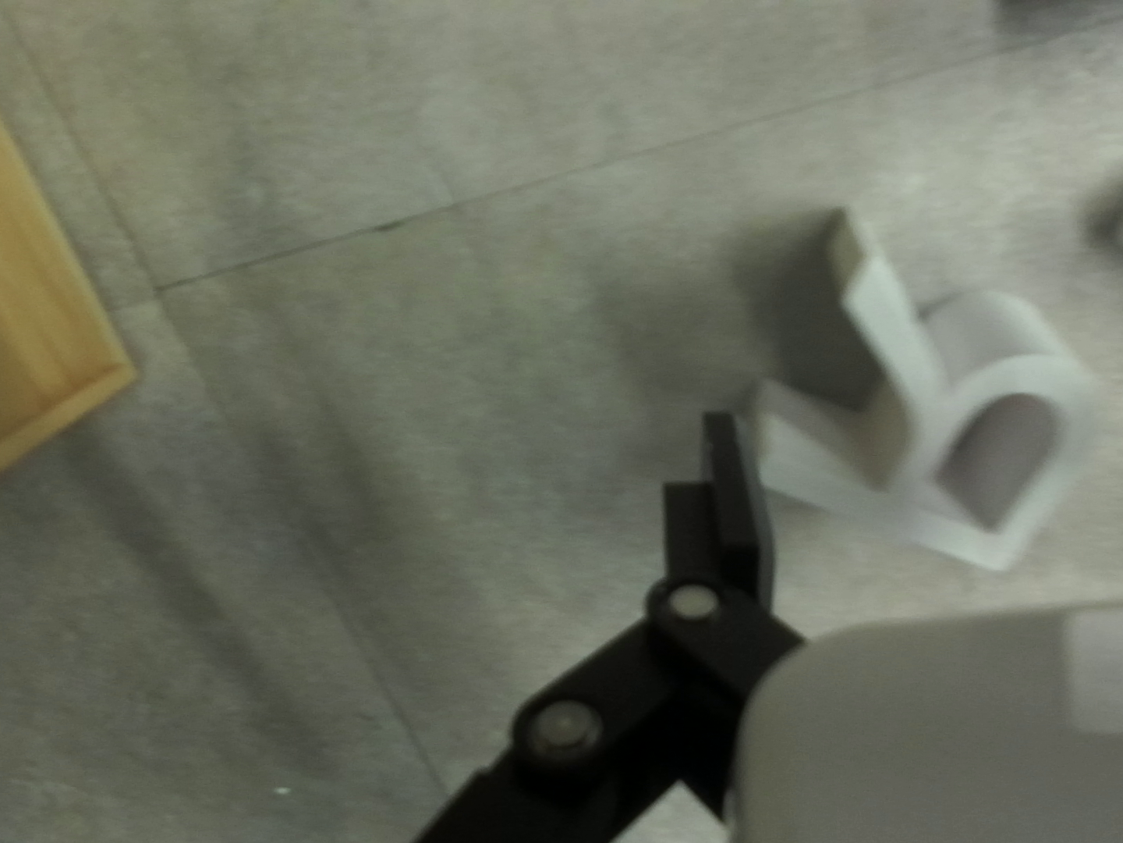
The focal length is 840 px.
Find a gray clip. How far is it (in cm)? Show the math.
Location: (1007, 336)
Endpoints: (871, 525), (982, 290)
Size in the image = √((982 - 871)² + (525 - 290)²) = 260 px
True size ≈ 6.1 cm
Distance = focal length × true size / size in the image = 840 × 6.1 / 260 = 19.7 cm
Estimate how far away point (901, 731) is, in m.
0.072
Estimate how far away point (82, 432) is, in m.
0.230
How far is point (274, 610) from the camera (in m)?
0.257
